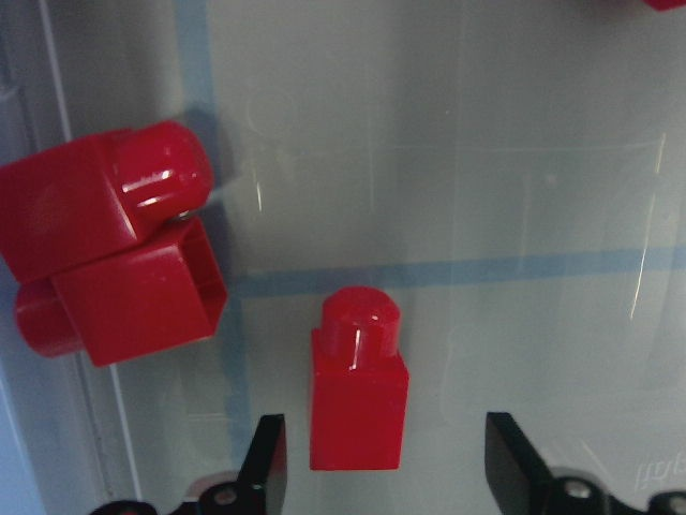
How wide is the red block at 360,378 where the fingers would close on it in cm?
3.1 cm

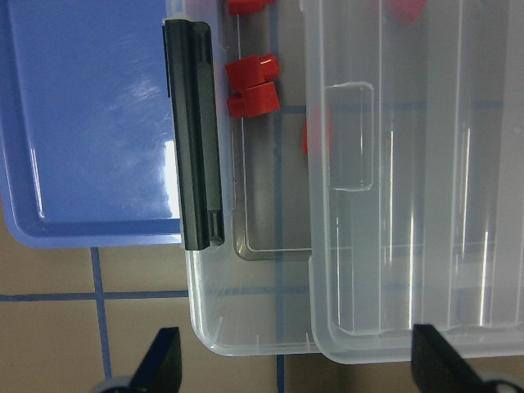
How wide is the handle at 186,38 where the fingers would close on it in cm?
3.1 cm

